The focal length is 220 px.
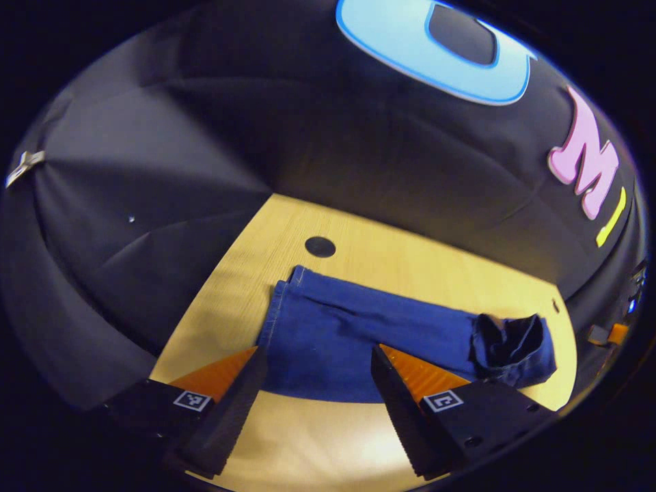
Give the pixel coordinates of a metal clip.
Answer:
(24, 166)

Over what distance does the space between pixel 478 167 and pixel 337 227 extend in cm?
29.5

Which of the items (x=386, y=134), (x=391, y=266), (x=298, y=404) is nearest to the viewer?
(x=298, y=404)

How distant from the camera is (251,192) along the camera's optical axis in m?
0.423

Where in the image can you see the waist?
[509, 342]

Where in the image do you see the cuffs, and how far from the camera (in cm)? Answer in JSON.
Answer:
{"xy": [283, 304], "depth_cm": 28.6}

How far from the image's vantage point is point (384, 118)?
24.6cm

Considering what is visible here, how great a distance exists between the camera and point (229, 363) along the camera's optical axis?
10.8 centimetres

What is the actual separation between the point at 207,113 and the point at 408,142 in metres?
0.317

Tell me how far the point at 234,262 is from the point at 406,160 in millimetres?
328

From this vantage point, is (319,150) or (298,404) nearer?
(298,404)

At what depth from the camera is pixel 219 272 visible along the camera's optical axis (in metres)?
0.306

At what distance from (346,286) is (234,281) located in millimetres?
171

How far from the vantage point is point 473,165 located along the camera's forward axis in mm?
270

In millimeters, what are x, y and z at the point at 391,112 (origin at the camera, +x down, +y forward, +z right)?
(-205, 234, 87)

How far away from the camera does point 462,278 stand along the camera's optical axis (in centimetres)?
39.4

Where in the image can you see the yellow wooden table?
[321,437]

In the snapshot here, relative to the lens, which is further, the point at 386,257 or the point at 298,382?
the point at 386,257

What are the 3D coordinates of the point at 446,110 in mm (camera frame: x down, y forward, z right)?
(-208, 207, 161)

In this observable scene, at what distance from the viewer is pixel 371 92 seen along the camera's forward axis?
213 millimetres

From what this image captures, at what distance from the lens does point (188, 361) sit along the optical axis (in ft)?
0.650
